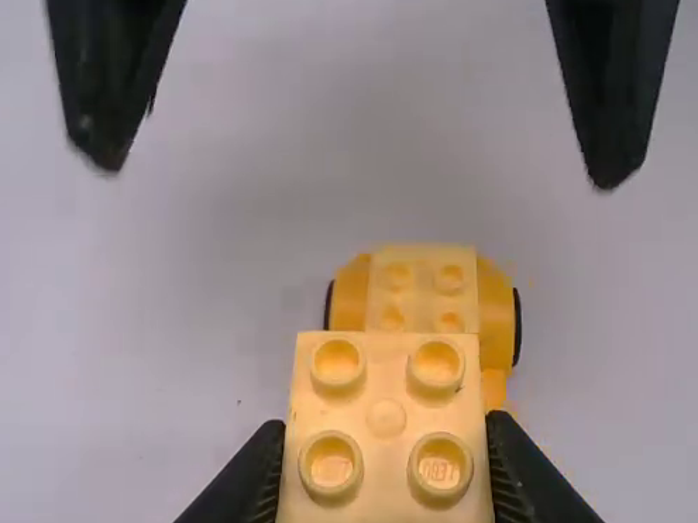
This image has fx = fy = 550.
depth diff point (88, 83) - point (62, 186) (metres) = -0.155
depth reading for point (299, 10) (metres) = 0.327
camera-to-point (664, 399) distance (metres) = 0.176
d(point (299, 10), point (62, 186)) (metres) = 0.170
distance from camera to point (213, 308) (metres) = 0.210
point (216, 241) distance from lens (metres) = 0.229
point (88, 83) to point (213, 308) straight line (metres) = 0.121
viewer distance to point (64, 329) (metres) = 0.210
